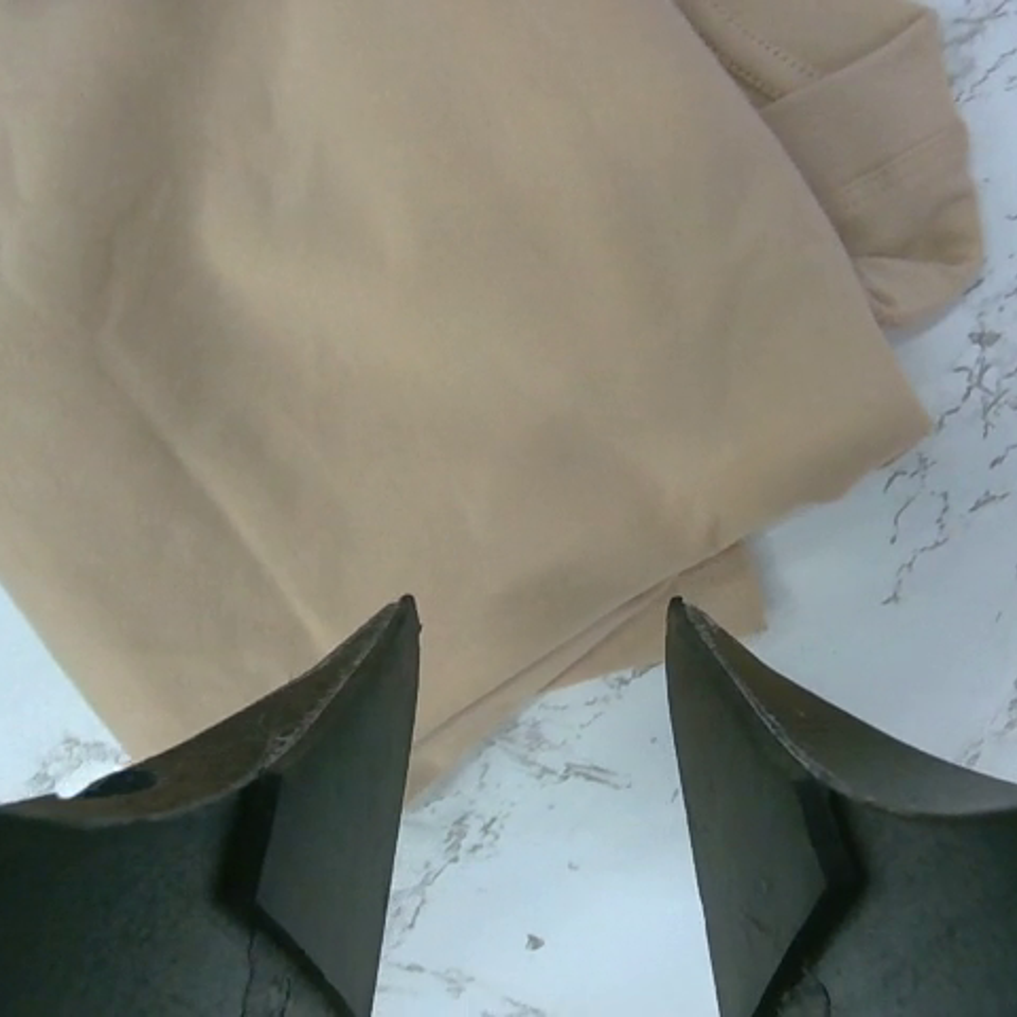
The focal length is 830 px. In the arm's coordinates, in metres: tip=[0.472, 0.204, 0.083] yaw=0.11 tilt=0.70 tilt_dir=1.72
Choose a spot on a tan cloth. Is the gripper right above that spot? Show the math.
Tan cloth: pixel (297, 312)
Where the gripper would land: (550, 558)
Gap right in the picture ≈ -0.057 m
Gap up in the picture ≈ 0.059 m
Picture right, in the arm's axes = (cos(yaw), sin(yaw)) = (cos(0.11), sin(0.11)) = (0.994, 0.110)
Picture up, in the arm's axes = (-sin(yaw), cos(yaw)) = (-0.110, 0.994)
Move = gap right · picture right + gap up · picture up = -0.057 · (0.994, 0.110) + 0.059 · (-0.110, 0.994) = (-0.063, 0.052) m
New position = tip + move = (0.472, 0.204) + (-0.063, 0.052) = (0.409, 0.256) m
Length of the move = √((-0.063)² + 0.052²) = 0.082 m
Lined up (within 0.02 m)? 0.082 ≥ 0.02, so no
